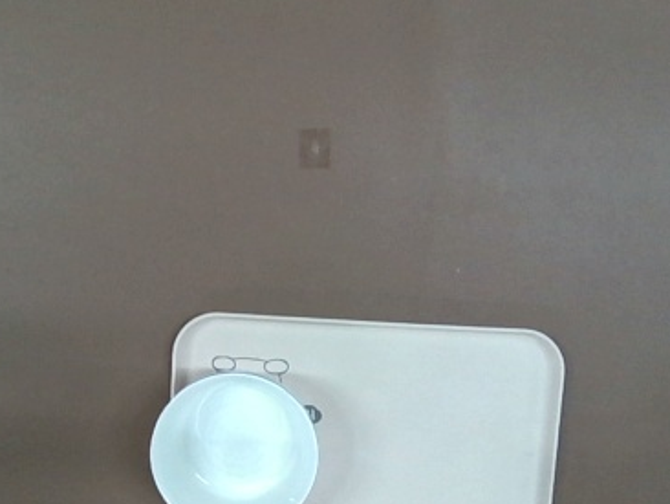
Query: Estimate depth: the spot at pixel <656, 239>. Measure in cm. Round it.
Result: 57 cm
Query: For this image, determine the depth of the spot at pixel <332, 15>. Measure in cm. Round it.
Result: 55 cm
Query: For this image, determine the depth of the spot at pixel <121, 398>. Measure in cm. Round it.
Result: 54 cm
